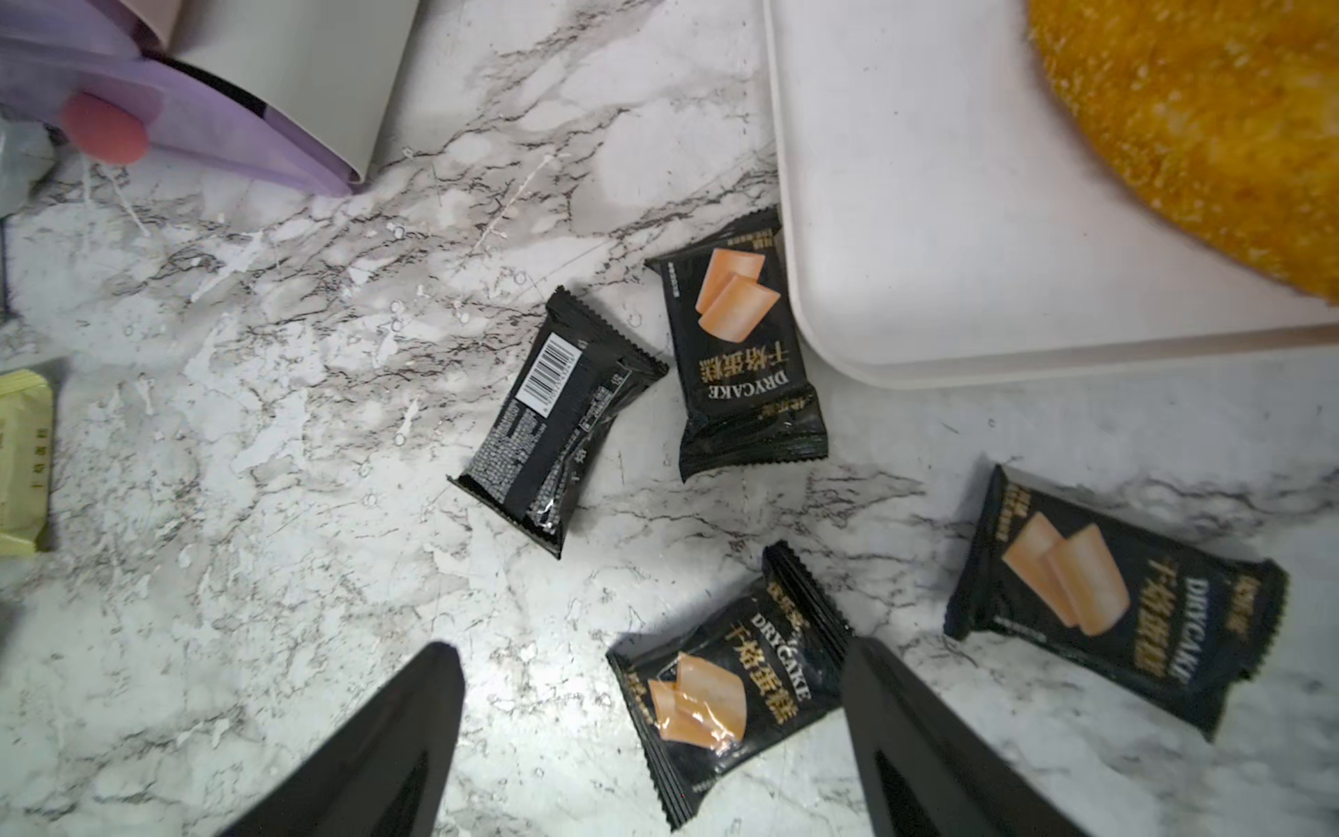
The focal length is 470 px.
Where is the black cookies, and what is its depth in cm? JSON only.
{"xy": [572, 421], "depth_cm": 17.6}
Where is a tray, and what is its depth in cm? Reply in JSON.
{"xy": [905, 216], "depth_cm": 17.5}
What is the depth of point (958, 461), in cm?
16.5
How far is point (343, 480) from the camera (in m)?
0.208
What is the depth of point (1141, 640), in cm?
13.4
